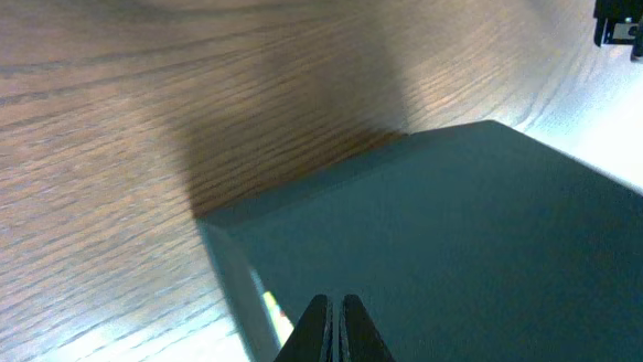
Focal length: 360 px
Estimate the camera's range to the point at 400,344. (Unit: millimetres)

128 millimetres

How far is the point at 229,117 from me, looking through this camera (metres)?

0.244 metres

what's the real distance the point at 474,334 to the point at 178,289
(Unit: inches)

7.0 inches

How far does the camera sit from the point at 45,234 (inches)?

7.7 inches

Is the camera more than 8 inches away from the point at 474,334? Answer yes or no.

no

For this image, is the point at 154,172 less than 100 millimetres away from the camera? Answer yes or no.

no

